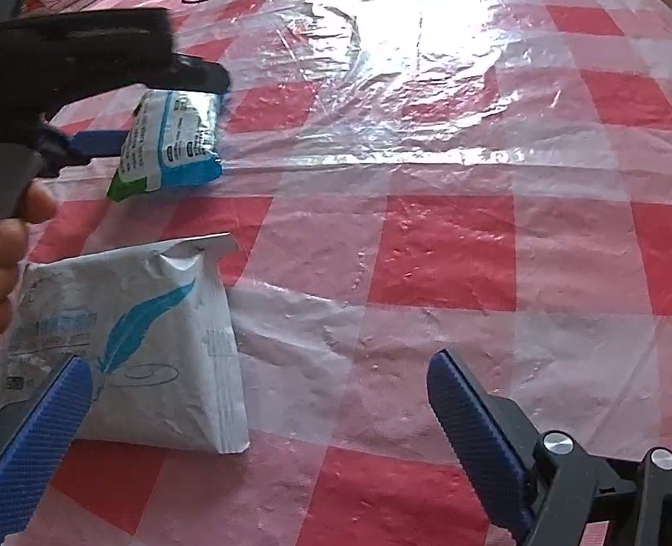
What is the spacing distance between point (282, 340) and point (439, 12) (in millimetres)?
285

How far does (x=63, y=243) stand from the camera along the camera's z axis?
0.753ft

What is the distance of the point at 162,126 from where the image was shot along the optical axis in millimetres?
221

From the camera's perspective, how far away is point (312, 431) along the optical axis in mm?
138

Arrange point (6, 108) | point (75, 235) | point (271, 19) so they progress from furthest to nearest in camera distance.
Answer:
point (271, 19) > point (75, 235) > point (6, 108)

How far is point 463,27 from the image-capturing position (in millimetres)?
269

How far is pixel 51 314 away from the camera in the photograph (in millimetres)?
159

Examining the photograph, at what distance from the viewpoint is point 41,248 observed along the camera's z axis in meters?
0.233

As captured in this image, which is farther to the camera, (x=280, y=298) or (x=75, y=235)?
(x=75, y=235)

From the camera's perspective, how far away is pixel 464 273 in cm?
15.9

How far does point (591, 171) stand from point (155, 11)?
201mm

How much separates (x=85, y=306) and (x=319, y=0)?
360 millimetres

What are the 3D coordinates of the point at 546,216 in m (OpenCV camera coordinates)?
(0.089, -0.021, 0.164)

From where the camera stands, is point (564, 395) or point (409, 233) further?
point (409, 233)

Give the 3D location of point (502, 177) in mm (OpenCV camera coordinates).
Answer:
(77, -41, 180)

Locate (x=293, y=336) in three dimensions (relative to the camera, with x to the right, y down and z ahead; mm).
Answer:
(-16, 24, 160)

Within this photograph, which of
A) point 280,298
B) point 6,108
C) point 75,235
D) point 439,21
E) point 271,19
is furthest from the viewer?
point 271,19

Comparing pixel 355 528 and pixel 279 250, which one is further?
pixel 279 250

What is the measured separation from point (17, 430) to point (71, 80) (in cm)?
12.5

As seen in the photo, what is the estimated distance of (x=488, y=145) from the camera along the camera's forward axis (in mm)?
194

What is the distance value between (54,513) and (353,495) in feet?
0.405

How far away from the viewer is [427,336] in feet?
0.487

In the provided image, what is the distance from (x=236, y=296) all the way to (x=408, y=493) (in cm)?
10.5
